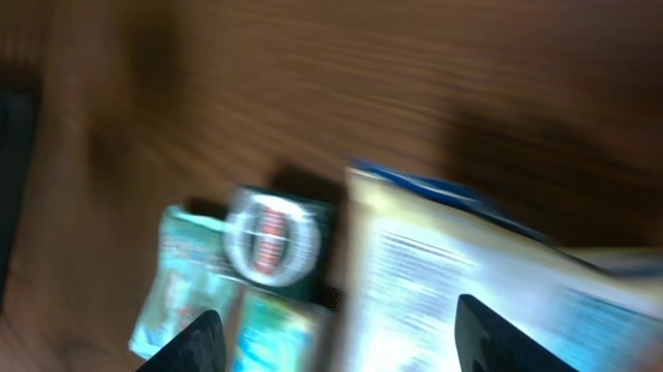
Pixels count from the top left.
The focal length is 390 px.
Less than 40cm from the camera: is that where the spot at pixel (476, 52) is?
yes
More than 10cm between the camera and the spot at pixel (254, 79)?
yes
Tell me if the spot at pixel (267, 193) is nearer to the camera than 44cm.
yes
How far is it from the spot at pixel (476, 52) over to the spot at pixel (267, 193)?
About 14.9cm apart.
